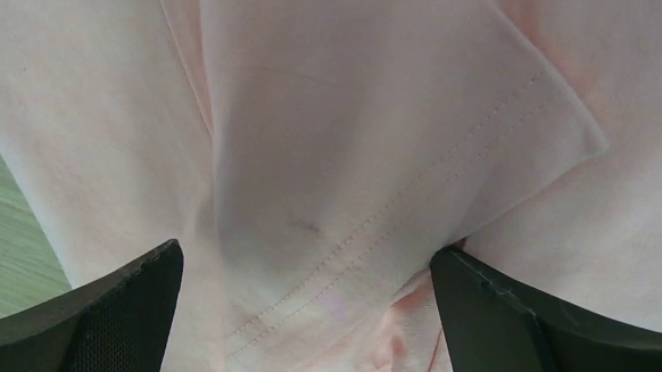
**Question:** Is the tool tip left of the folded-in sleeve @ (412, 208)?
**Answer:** yes

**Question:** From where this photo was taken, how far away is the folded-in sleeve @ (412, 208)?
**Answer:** 134 mm

